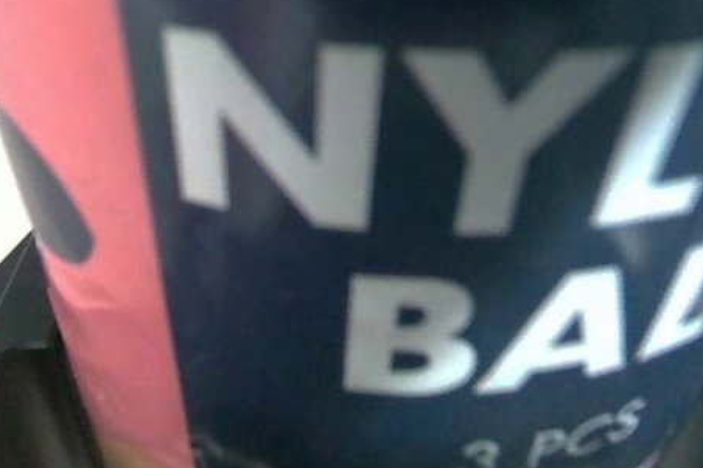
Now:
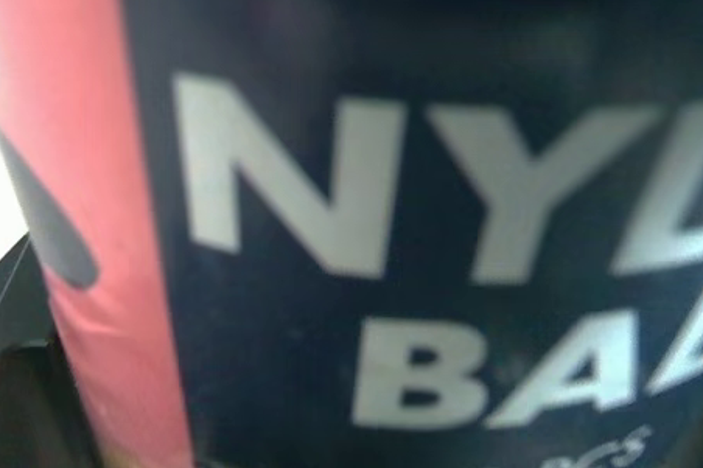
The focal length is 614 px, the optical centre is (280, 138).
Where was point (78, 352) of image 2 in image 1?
on the gripper
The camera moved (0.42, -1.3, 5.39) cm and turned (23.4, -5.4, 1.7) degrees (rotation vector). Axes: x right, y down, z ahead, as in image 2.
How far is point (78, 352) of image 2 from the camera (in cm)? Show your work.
Same point in image 1: it moves with the camera, so can't triangulate
Estimated depth ≈ 5.7 cm
